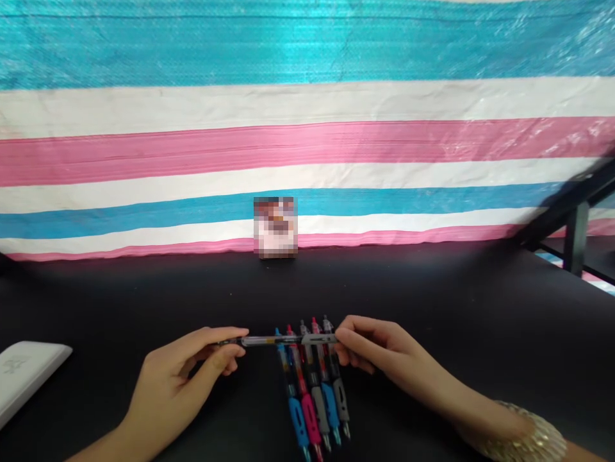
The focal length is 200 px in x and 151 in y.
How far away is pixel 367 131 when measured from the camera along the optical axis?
0.975ft

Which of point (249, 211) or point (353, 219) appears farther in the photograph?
point (353, 219)

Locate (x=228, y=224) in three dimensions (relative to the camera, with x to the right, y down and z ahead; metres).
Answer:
(-0.166, -0.017, 0.392)

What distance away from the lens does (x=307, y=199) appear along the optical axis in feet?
1.230

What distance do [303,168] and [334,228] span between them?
0.173 metres

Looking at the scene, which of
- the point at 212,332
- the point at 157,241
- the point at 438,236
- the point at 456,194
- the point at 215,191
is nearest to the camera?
the point at 212,332

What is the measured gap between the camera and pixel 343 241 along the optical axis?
0.457 meters

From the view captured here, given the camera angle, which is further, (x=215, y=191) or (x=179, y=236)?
(x=179, y=236)

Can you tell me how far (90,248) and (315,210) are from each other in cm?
46.3

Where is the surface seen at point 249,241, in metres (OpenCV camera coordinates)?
(-0.128, 0.030, 0.417)

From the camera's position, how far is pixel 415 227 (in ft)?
1.513

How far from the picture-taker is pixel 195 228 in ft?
1.223

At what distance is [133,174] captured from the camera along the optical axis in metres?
0.243

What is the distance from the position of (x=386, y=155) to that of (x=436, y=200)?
6.57 inches

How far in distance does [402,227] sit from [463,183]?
0.460 ft

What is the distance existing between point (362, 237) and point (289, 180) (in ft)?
0.769

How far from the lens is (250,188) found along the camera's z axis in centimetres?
33.0

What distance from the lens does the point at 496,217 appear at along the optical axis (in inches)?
19.74

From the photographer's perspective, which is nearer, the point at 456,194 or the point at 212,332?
the point at 212,332

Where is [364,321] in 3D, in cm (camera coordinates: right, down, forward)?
(6.3, 13.4, 23.8)

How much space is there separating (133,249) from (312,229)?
1.243ft

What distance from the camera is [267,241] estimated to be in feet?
1.324

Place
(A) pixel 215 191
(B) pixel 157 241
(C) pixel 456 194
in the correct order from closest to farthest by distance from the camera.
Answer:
(A) pixel 215 191, (B) pixel 157 241, (C) pixel 456 194
